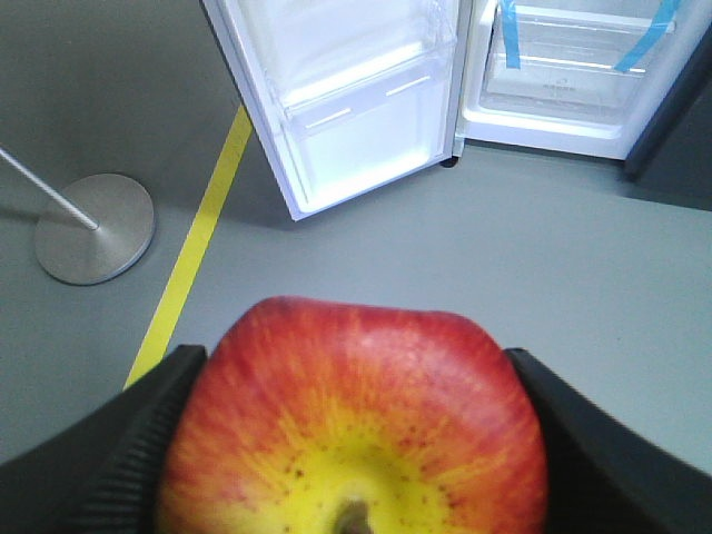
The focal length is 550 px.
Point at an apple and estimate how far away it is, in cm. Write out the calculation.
Pixel: (337, 417)
Edges: (183, 415), (535, 415)
Span in pixels = 535 - 183 = 352 px
Physical span ≈ 5.9 cm
Depth = focal length × physical span / span in pixels = 550 × 5.9 / 352 = 9.2 cm
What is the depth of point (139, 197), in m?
1.280
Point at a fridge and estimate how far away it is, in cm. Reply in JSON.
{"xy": [364, 94], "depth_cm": 85.8}
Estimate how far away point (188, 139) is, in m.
1.375
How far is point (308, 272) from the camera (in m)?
1.186
